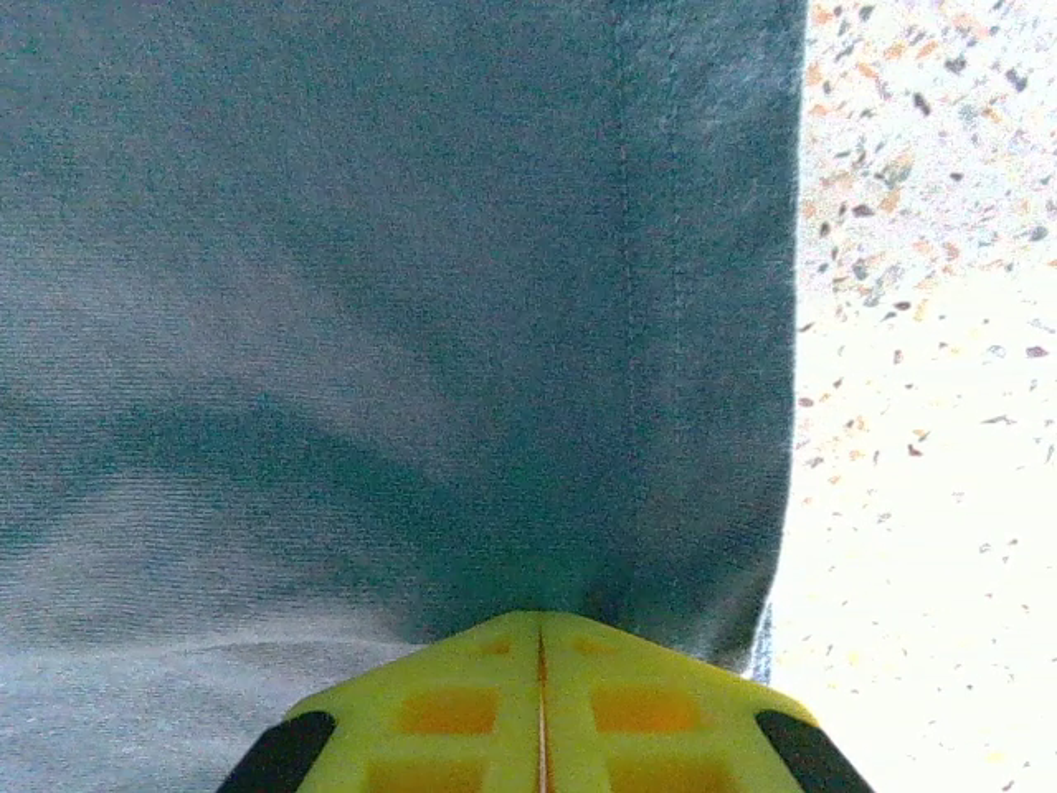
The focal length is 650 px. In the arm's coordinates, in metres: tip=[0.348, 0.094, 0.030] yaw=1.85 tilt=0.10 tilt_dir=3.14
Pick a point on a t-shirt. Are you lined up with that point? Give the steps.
T-shirt: at (331, 298)
Spot straight below the gripper: (538, 604)
Gap right in the image ≈ -0.028 m
Gap up in the image ≈ 0.049 m
Image right, in the arm's axes = (cos(yaw), sin(yaw)) = (cos(1.85), sin(1.85)) = (-0.276, 0.961)
Image up, in the arm's axes = (-sin(yaw), cos(yaw)) = (-0.961, -0.276)
Move = gap right × image right + gap up × image up = -0.028 × (-0.276, 0.961) + 0.049 × (-0.961, -0.276) = (-0.039, -0.040) m
New position = tip + move = (0.348, 0.094) + (-0.039, -0.040) = (0.309, 0.054) m
Distance to move = √((-0.039)² + (-0.040)²) = 0.056 m
Lined up (within 0.02 m)? 0.056 ≥ 0.02, so no
